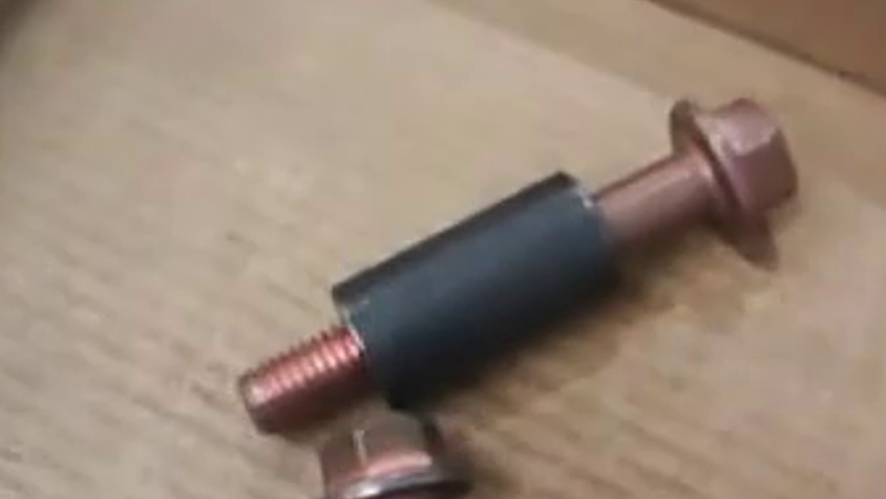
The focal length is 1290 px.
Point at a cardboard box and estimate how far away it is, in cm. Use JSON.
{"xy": [96, 62], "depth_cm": 18.8}
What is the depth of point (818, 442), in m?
0.166
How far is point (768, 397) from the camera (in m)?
0.168
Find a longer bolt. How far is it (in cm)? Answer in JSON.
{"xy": [483, 286], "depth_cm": 15.8}
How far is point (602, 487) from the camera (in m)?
0.166
